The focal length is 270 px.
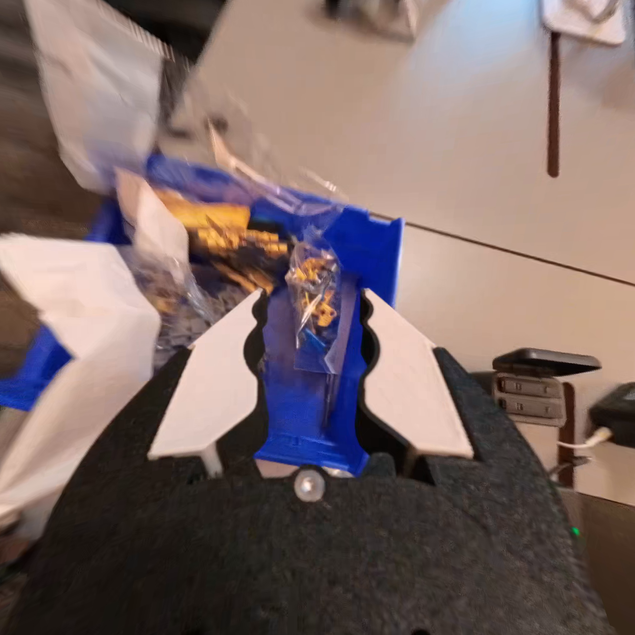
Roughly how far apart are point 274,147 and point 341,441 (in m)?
0.396

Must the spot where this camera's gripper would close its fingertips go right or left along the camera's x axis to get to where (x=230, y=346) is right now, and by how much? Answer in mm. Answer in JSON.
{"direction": "left", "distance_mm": 31}

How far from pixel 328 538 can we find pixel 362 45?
2.155ft

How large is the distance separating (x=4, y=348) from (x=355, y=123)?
1.319 m

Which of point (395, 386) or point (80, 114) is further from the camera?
point (80, 114)

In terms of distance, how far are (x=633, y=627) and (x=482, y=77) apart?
759 millimetres

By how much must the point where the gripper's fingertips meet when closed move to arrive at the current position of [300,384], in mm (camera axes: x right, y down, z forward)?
(-19, 87, 135)

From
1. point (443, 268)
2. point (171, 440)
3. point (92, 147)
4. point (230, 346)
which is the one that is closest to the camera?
point (171, 440)

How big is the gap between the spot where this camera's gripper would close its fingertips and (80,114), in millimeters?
218

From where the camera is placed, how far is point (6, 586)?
0.152 meters

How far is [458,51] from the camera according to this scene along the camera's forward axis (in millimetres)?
476

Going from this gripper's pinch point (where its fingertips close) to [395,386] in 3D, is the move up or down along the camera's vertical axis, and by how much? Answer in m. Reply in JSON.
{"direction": "down", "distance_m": 0.035}

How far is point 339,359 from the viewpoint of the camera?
0.986ft

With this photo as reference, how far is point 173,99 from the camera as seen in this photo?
18.2 cm

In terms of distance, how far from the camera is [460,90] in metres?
0.453

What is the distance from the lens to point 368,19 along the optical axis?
0.474 metres

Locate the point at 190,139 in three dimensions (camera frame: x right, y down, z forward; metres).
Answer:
(-0.097, -0.136, 0.204)

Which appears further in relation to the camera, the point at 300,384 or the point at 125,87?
the point at 300,384

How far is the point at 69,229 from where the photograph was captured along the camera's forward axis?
1042 mm

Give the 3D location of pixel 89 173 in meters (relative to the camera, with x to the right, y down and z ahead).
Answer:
(-0.200, -0.126, 0.234)

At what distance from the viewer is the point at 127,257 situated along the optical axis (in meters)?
0.203

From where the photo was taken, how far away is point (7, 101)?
1.148m

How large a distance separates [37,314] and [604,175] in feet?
5.185

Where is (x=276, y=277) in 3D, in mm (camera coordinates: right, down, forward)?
(-46, -44, 295)

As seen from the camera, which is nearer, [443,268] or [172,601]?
[172,601]

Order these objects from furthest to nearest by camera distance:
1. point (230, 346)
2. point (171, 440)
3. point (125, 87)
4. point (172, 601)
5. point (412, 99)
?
point (412, 99) → point (125, 87) → point (230, 346) → point (171, 440) → point (172, 601)

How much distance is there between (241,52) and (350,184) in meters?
0.293
